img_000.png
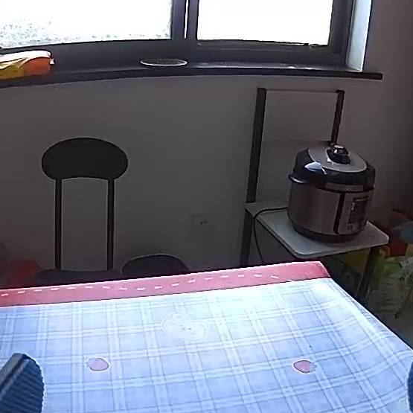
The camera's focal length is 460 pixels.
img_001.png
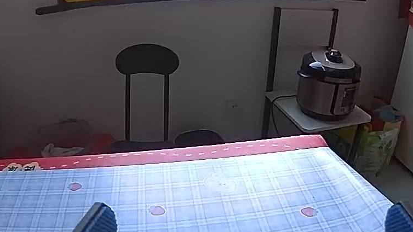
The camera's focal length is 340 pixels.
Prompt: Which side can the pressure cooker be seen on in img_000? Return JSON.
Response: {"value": "right"}

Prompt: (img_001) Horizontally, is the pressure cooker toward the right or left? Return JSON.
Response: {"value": "right"}

